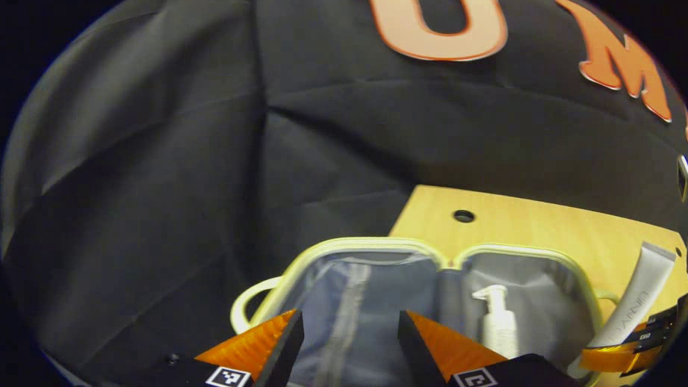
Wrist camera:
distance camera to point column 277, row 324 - 0.12 metres
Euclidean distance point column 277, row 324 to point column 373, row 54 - 0.55 metres
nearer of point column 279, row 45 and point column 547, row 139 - point column 547, row 139
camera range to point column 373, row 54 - 0.44 metres
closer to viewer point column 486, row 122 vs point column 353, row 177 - point column 486, row 122
